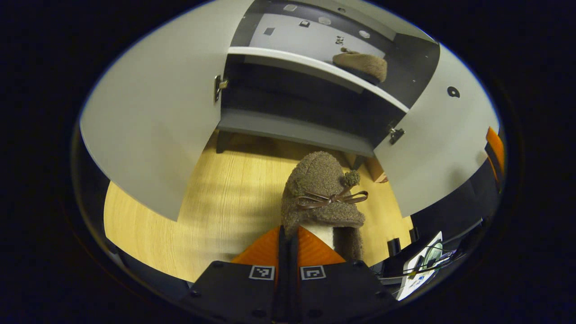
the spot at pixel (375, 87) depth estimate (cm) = 25.4
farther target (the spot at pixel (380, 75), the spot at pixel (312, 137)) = spot at pixel (312, 137)
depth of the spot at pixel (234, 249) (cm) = 29.7
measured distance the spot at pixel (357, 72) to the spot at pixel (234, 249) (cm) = 60.5
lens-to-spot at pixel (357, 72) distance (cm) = 25.5
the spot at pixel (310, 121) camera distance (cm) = 49.9
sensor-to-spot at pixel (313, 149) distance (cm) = 59.6
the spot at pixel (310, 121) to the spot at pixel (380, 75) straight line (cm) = 31.2
